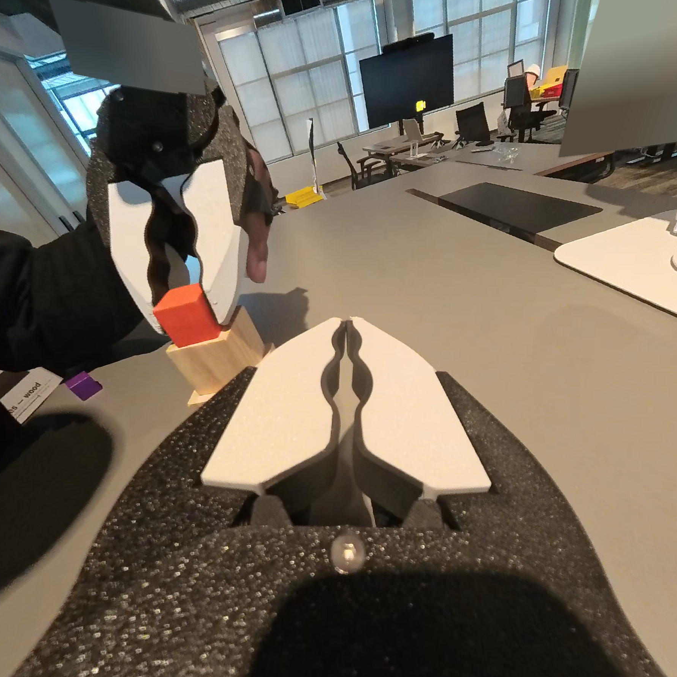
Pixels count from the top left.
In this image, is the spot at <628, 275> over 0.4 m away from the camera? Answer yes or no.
No
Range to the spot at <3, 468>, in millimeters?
277 mm
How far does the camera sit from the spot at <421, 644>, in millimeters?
39 mm
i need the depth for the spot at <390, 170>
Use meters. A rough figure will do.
4.01 m
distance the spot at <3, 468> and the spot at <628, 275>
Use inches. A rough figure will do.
22 in
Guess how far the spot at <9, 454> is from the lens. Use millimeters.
291 mm
